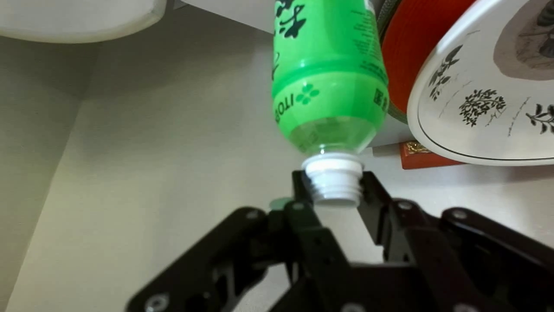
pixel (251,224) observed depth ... 4.5 inches.
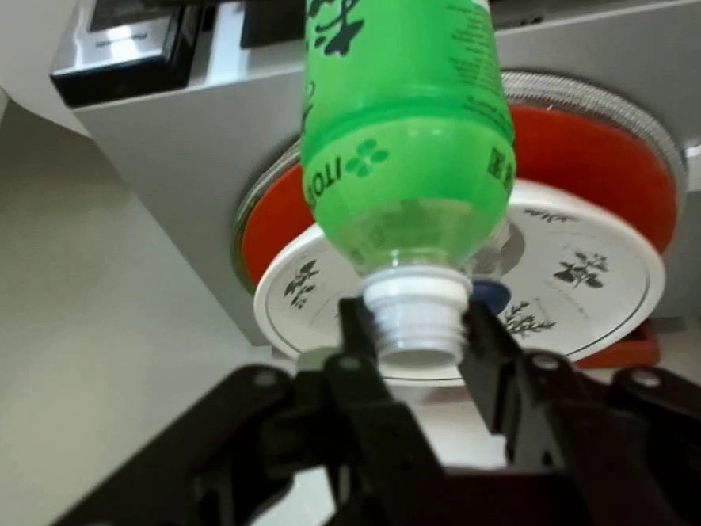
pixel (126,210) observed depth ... 39.5 inches.
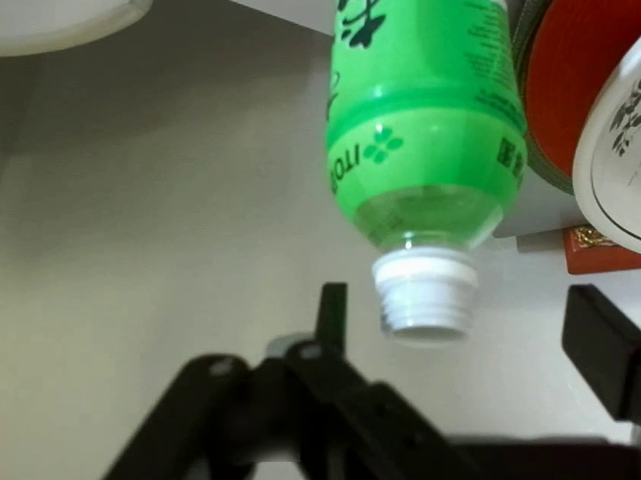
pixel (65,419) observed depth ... 30.6 inches.
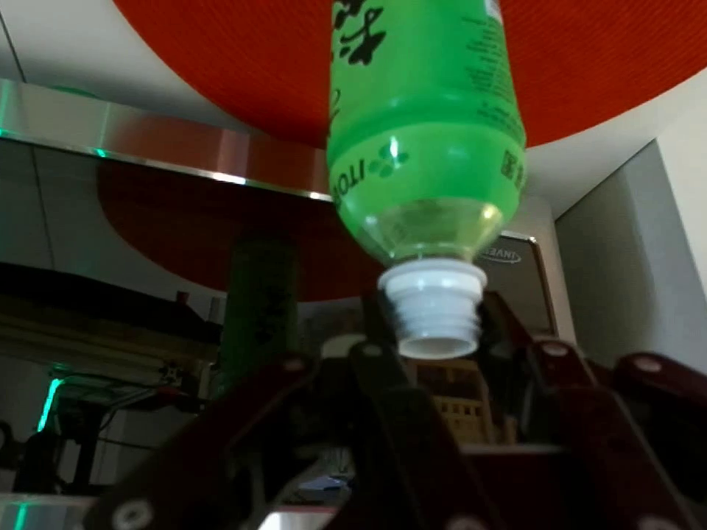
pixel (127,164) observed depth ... 13.3 inches.
